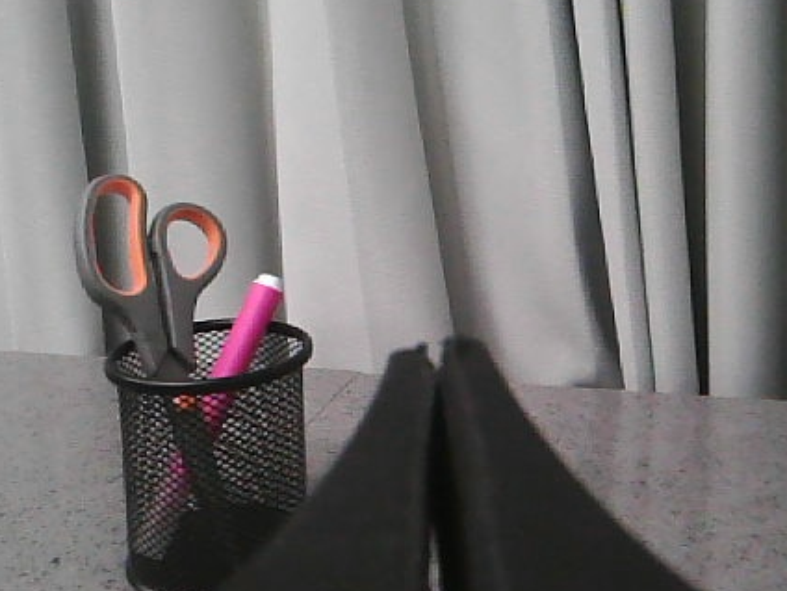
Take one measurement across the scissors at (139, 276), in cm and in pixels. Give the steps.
Actual span ~ 6.0 cm
Opposite edges: (77, 260), (199, 293)
Apparent span = sqrt((199 - 77)**2 + (293 - 260)**2) = 126 px
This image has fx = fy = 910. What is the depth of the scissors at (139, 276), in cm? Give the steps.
Depth = focal length * actual span / apparent span = 910 * 6.0 / 126 = 43.3 cm
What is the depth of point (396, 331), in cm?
65.5
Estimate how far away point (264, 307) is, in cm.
44.4
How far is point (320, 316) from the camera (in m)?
0.68
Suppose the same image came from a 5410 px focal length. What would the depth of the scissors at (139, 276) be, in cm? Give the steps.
Depth = focal length * actual span / apparent span = 5410 * 6.0 / 126 = 257.6 cm
